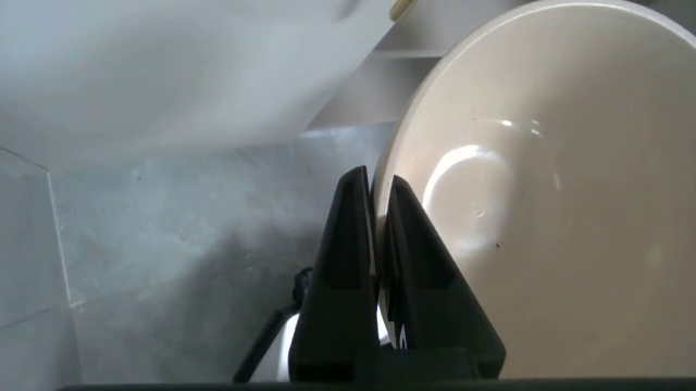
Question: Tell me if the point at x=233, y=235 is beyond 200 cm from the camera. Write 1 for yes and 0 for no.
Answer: 0

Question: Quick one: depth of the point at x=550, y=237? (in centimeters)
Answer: Approximately 16.5 cm.

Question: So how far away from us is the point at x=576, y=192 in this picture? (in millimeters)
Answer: I'd estimate 163 mm.

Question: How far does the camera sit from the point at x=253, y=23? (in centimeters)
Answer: Its depth is about 28.2 cm.

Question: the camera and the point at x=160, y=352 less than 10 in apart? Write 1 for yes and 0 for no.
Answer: 0

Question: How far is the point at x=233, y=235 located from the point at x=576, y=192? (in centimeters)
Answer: About 67.0 cm apart.

